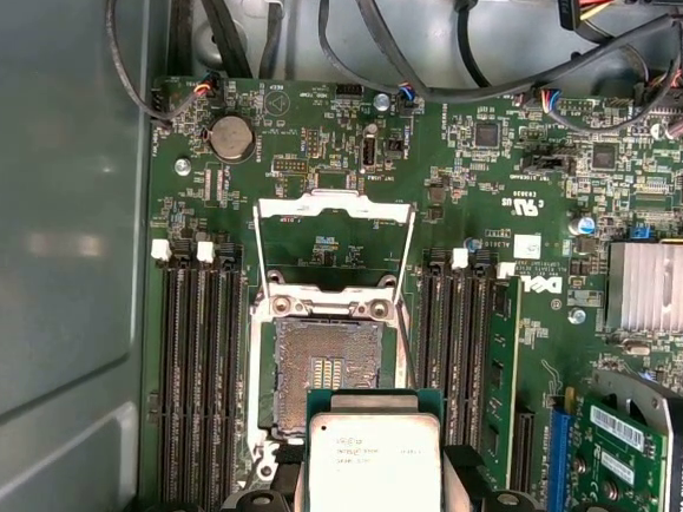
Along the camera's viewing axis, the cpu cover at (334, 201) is 0.223 metres out.
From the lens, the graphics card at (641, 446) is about 0.166 metres away.
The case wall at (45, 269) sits 0.152 metres from the camera.
